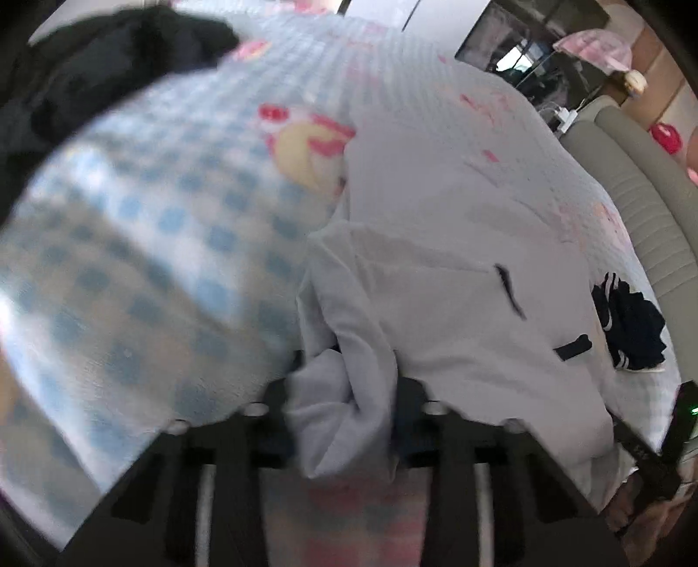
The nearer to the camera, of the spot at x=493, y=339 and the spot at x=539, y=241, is the spot at x=493, y=339.
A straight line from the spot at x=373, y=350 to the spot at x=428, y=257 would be 8.7 centimetres long.
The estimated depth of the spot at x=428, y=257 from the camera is 16.7 centimetres.
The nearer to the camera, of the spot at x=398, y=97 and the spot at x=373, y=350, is the spot at x=373, y=350.
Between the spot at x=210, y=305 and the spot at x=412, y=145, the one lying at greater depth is the spot at x=412, y=145.
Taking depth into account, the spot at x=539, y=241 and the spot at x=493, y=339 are 22.4 centimetres apart.
